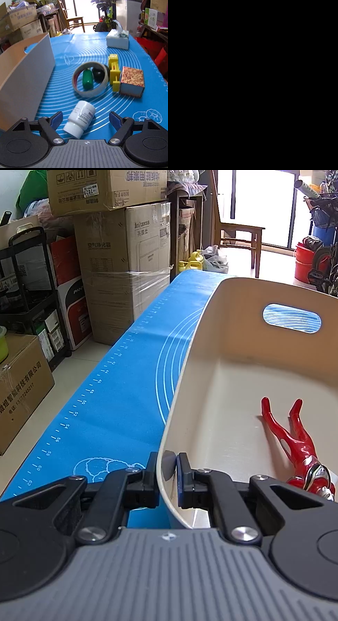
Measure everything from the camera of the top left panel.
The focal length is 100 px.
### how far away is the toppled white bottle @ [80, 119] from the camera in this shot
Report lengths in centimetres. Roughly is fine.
14 cm

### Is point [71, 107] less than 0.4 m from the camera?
Yes

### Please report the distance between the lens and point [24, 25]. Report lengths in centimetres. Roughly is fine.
72 cm

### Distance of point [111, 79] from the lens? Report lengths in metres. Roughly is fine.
0.21 m

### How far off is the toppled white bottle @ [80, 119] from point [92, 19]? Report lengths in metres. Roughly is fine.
3.20 m

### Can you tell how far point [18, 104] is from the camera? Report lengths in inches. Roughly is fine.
5 in

